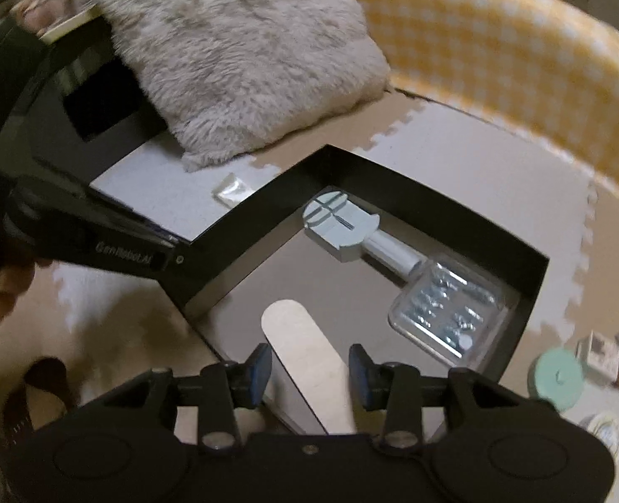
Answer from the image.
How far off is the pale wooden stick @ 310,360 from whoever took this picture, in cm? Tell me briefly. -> From the lens, the pale wooden stick @ 310,360 is about 19.3 cm away.
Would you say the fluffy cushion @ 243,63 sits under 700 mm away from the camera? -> yes
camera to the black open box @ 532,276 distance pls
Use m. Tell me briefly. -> Along the camera's viewing axis, the black open box @ 532,276 is 0.171 m out.
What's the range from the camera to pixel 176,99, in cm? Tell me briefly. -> Pixel 176,99 has a depth from the camera of 30.9 cm.
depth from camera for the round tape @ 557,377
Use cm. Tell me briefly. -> From the viewpoint of this photo, the round tape @ 557,377 is 15.6 cm away.
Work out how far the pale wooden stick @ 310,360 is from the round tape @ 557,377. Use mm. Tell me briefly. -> distance from the pale wooden stick @ 310,360 to the round tape @ 557,377 is roughly 182 mm
